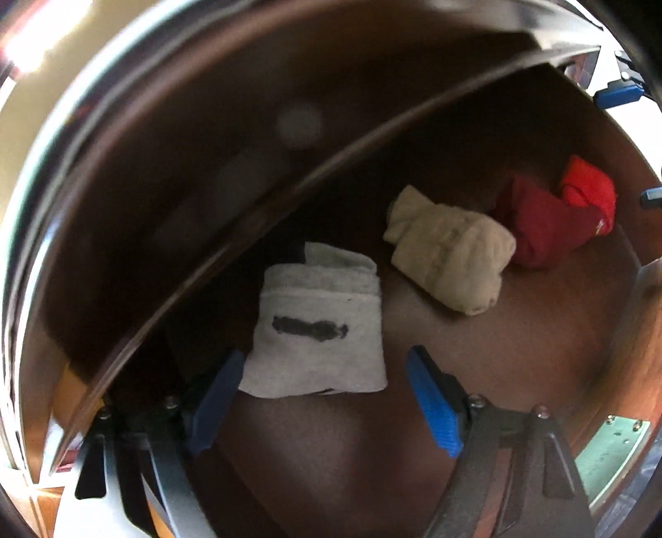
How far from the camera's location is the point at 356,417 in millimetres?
131

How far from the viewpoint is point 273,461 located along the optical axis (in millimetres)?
131

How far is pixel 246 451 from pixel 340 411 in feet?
0.230

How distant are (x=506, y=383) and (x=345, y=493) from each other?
0.397ft

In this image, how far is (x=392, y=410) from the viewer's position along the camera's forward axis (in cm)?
12.9

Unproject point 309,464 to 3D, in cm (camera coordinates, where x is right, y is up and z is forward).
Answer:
(-1.1, -11.2, 12.9)

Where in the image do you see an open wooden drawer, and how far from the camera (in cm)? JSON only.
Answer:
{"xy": [476, 339], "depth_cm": 12.5}

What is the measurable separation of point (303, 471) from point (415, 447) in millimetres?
71

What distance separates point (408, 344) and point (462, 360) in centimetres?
3.4

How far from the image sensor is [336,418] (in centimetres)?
13.2

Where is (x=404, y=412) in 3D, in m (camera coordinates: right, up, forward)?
(0.045, -0.073, 0.127)

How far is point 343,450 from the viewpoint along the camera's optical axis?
0.129 metres

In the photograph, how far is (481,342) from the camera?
12.4 cm

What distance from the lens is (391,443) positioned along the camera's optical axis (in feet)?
0.409

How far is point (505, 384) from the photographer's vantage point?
0.115m
